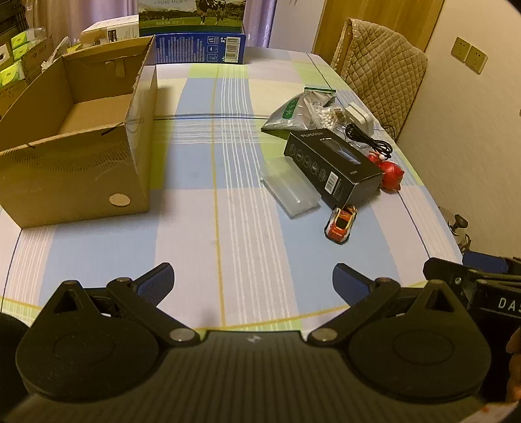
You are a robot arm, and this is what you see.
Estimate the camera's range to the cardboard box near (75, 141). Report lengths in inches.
Around 7 inches.
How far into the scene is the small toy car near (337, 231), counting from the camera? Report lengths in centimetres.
Maybe 28 centimetres.
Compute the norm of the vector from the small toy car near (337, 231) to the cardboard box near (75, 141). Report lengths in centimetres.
Estimated: 30 centimetres.
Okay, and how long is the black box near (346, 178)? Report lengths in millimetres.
Best guess, 141 millimetres.
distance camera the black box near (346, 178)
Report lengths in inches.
I'd say 11 inches.
